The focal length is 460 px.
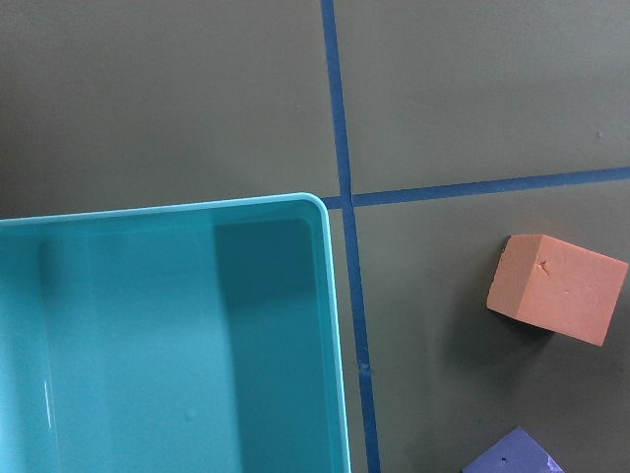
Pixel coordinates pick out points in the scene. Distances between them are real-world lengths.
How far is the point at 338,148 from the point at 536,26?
18.7 centimetres

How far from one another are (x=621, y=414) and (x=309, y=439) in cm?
25.5

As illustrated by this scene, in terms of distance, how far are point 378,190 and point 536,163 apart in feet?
0.42

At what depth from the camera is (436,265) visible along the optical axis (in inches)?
14.48

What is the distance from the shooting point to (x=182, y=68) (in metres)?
0.36

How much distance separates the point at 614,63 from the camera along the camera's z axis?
36.6cm

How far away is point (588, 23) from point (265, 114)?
27.0cm

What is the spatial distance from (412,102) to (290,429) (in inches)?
10.97

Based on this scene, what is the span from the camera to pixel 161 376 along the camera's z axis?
366mm

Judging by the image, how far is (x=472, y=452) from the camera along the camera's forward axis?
0.37m

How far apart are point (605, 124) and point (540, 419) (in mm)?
243

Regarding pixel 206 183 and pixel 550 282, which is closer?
pixel 550 282

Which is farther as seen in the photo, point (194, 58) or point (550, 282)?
point (194, 58)

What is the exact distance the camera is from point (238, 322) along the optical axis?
1.200 ft

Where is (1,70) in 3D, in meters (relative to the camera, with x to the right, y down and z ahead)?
(-0.251, -0.135, 0.364)

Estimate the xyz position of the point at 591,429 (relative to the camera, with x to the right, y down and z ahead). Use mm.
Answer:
(224, 154, 370)

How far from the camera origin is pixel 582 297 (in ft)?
1.02

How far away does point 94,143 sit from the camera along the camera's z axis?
1.197 feet

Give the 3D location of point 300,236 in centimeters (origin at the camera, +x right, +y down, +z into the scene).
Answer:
(-1.2, -0.2, 36.5)

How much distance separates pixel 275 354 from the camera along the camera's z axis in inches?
14.42
